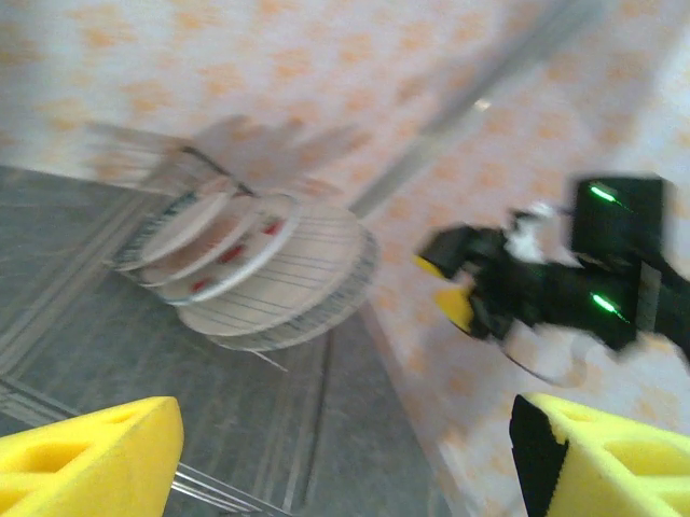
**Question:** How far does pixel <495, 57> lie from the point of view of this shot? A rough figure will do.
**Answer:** 71 centimeters

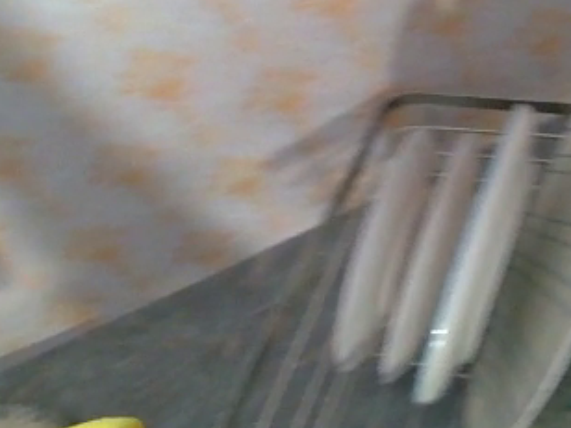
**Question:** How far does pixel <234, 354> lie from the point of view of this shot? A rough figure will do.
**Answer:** 65 centimeters

